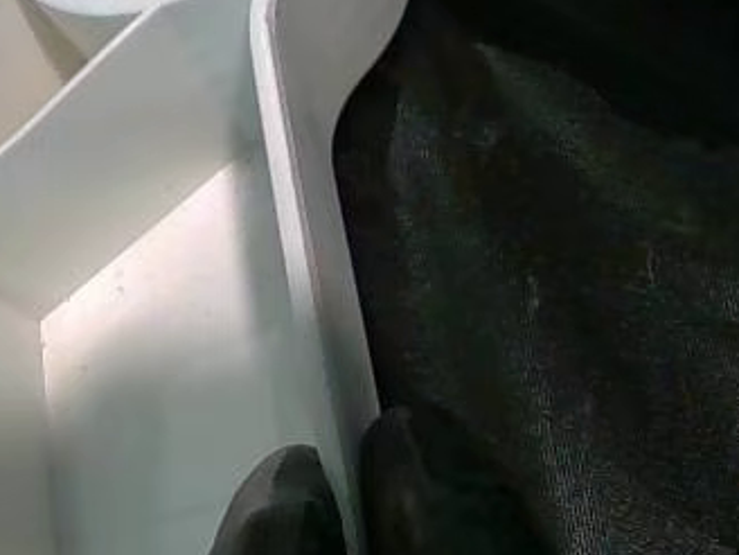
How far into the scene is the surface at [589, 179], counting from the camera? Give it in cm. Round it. 13 centimeters or so.
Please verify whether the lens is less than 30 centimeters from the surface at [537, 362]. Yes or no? yes
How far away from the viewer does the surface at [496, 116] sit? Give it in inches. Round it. 5 inches or so.
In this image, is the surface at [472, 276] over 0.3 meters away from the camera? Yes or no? no
